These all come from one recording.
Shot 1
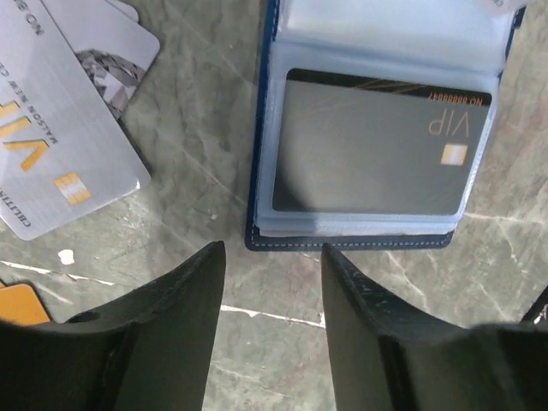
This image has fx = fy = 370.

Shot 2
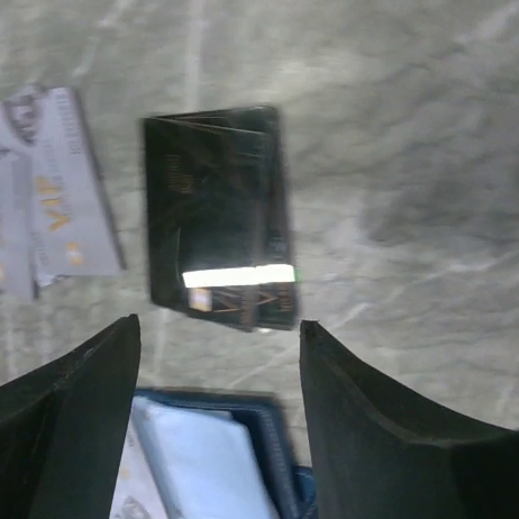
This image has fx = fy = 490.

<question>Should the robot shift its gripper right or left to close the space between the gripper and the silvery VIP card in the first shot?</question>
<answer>left</answer>
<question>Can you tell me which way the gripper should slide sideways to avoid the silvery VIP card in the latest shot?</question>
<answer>right</answer>
